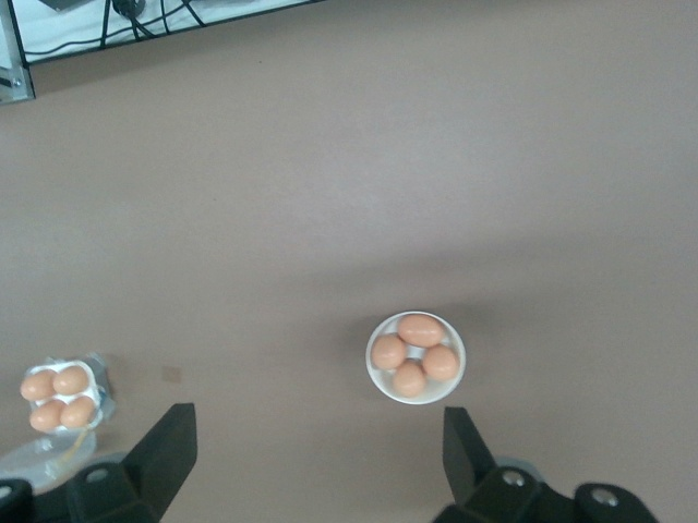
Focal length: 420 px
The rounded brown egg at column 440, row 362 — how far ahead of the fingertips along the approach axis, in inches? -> 13.5
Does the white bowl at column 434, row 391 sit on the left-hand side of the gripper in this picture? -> Nope
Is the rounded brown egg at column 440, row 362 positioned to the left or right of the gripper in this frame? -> right
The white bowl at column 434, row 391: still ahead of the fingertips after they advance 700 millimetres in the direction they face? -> Nope
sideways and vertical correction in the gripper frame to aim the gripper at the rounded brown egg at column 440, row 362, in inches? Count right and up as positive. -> [4.8, -4.0]
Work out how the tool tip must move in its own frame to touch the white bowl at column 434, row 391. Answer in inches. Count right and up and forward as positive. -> [4.7, -5.7, 13.8]
